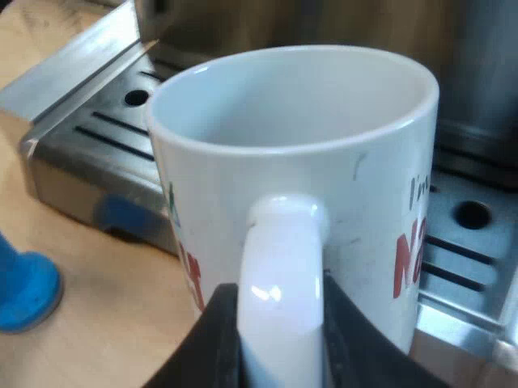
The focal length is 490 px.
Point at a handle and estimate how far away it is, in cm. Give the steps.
Position in the image: (279, 298)
Endpoints: (239, 288), (322, 292)
Apparent size = sqrt((322 - 239)^2 + (292 - 288)^2) = 83 px
Physical size: about 1.6 cm
Distance = focal length * physical size / apparent size = 490 * 1.6 / 83 = 9.4 cm
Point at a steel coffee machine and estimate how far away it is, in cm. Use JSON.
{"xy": [73, 111], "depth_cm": 33.3}
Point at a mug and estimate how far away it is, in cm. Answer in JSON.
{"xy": [294, 151], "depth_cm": 11.2}
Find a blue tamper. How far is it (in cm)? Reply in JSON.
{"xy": [29, 276], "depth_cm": 29.2}
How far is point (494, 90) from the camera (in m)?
0.26
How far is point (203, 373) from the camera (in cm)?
7.0
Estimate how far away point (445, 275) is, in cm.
22.7
